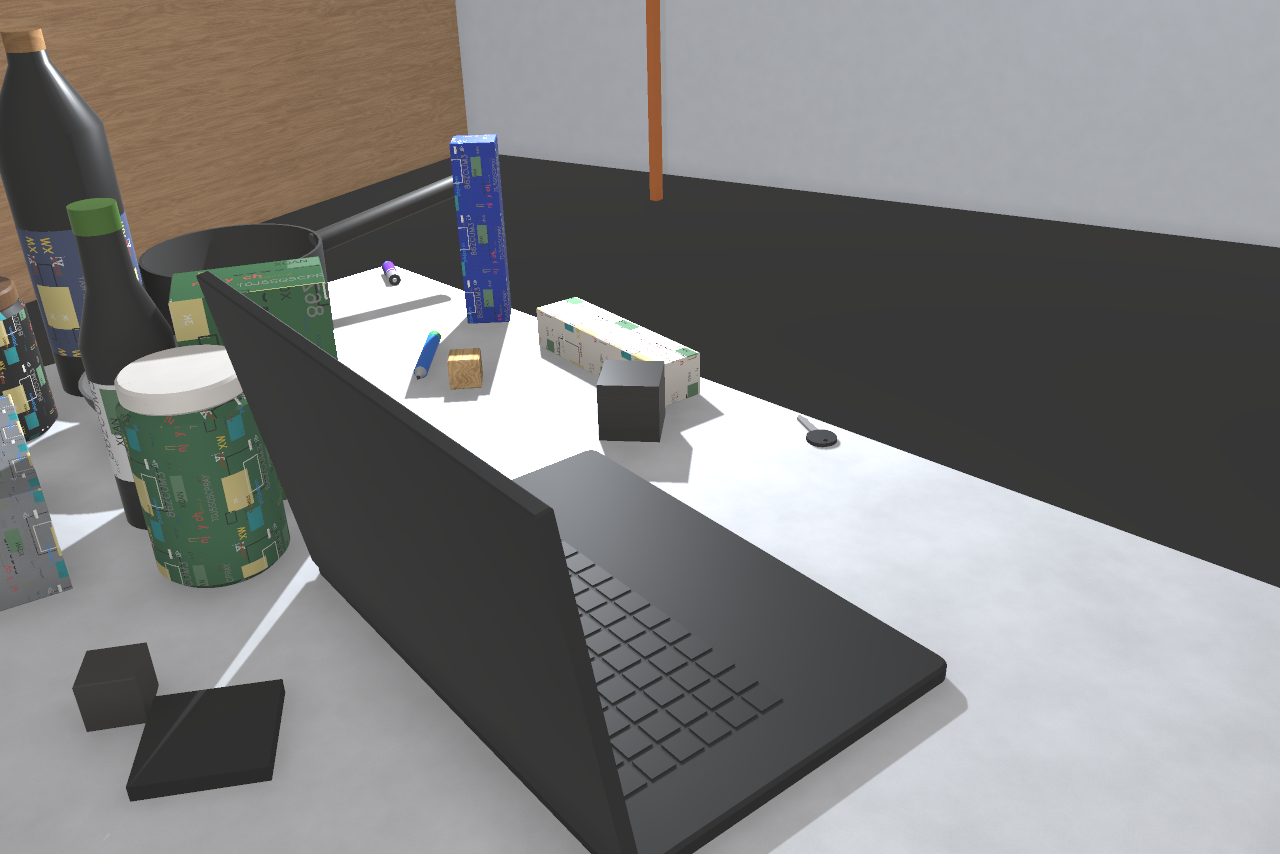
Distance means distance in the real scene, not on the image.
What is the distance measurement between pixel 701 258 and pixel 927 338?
927 mm

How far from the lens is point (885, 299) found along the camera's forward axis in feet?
10.675

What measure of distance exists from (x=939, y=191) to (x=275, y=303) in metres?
3.673

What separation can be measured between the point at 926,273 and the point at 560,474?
111.89 inches

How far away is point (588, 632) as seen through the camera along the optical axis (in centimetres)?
65.1

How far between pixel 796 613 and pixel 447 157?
4.625m

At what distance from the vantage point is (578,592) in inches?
27.09

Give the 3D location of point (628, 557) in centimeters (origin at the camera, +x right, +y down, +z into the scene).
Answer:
(-0.8, 8.6, 72.3)

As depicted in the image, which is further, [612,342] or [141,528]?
[612,342]

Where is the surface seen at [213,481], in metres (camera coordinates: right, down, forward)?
(-0.267, 0.034, 0.686)

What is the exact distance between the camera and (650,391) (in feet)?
2.858

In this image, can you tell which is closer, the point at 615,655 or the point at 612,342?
the point at 615,655

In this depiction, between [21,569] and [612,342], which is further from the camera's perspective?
[612,342]

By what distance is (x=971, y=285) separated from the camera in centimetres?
334.1

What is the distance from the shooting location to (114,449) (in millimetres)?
764

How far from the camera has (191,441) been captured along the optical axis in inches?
26.39

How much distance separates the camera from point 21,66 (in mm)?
891
